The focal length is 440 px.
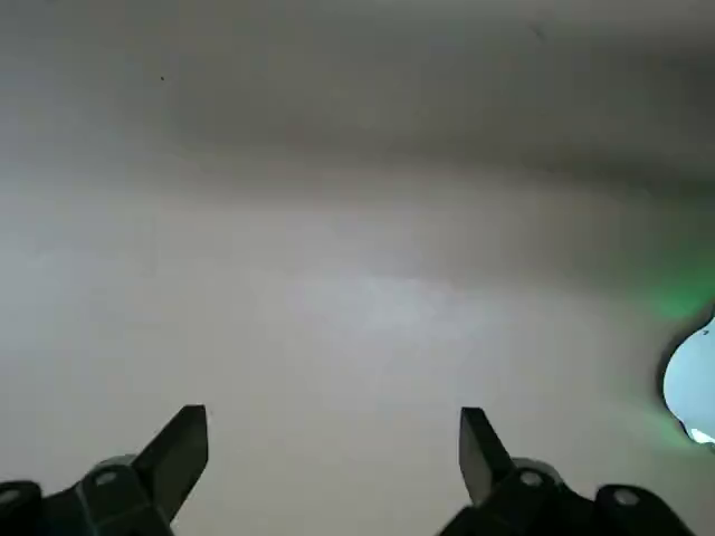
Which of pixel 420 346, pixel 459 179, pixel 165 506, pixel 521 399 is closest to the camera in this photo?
pixel 165 506

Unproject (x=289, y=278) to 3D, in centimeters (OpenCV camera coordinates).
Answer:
(-7.7, 0.5, 48.0)

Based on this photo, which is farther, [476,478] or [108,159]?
[108,159]

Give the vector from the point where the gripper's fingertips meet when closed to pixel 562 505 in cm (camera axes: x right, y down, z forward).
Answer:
(5.1, -0.1, -6.5)

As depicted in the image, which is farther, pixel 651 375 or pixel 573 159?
pixel 651 375

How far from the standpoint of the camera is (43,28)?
0.40 meters

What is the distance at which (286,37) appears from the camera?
0.43m

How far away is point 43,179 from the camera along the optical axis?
42.5 centimetres

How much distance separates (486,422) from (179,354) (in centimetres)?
42.6

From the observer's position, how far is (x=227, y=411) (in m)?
0.50

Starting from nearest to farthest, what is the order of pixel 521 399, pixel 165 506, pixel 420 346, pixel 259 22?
pixel 165 506, pixel 259 22, pixel 420 346, pixel 521 399

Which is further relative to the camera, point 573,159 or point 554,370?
point 554,370

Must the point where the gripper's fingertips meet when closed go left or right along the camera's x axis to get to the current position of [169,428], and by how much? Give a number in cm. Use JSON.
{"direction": "left", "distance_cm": 4.6}

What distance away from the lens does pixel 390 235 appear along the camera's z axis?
48.6 centimetres

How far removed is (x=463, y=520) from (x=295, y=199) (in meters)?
0.42

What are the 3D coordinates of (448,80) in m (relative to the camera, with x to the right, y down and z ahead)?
(0.096, -0.208, 0.464)

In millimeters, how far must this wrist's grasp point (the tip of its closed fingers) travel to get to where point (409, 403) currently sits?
395

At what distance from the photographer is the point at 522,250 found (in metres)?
0.51

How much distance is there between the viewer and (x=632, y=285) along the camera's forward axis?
543mm

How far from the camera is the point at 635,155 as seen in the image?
510mm

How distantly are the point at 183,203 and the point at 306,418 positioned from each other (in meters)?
0.28

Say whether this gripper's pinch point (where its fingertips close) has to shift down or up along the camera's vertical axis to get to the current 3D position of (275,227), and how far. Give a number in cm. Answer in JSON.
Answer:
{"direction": "up", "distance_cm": 10.1}

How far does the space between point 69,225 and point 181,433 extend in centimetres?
41.1

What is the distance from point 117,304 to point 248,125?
0.23 meters

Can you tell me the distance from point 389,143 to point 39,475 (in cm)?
53.5

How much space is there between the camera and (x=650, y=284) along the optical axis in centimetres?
54.7

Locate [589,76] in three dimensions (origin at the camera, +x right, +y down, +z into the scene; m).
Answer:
(0.259, -0.223, 0.485)
